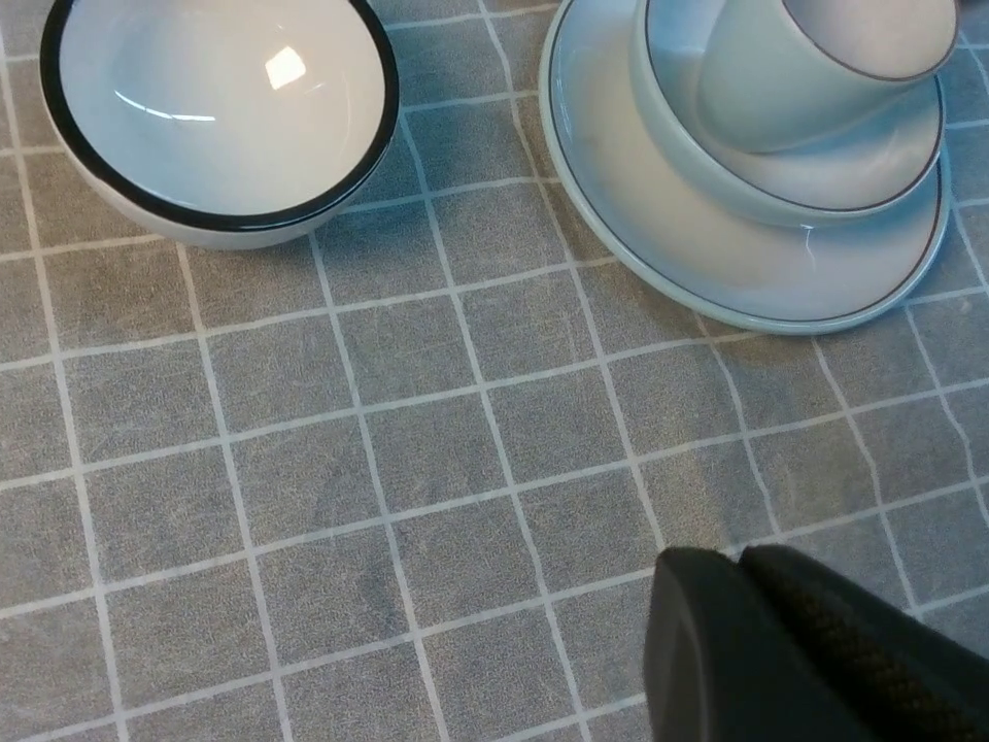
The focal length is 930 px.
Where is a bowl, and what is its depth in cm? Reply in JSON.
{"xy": [220, 99], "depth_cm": 32.5}
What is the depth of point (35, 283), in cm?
31.9
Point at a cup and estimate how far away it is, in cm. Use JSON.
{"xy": [811, 60], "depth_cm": 30.5}
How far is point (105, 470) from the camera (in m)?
0.305
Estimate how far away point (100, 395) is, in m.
0.311
